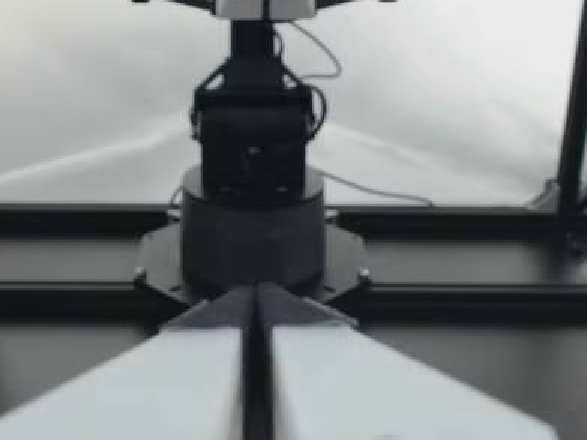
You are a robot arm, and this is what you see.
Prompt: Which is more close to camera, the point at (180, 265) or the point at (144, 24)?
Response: the point at (180, 265)

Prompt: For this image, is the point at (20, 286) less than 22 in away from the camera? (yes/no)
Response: no

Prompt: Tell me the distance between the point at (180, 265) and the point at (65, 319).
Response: 4.1 in

